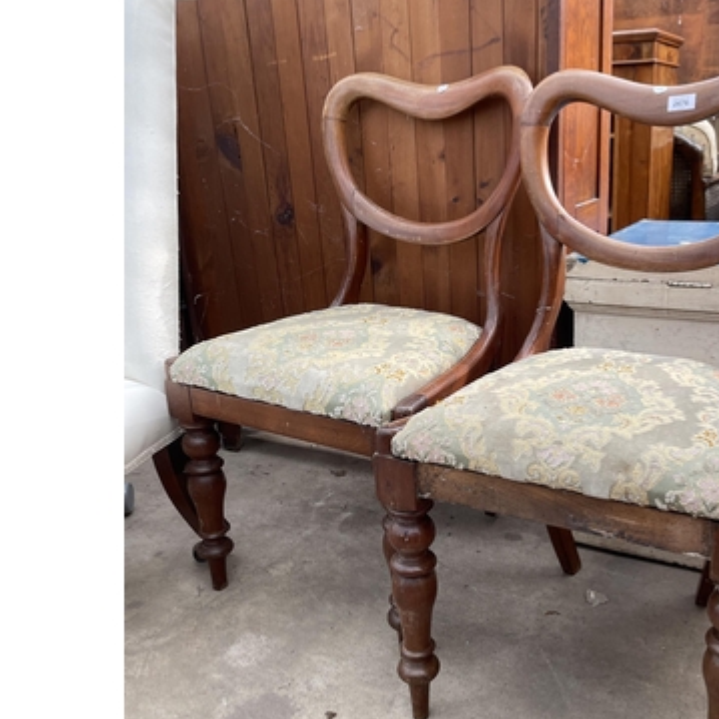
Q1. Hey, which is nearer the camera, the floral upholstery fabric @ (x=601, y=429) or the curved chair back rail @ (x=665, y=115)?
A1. the floral upholstery fabric

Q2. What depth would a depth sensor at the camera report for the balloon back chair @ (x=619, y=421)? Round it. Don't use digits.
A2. one hundred thirty-three centimetres

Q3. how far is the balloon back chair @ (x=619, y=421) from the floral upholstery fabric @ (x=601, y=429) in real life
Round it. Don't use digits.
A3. three centimetres

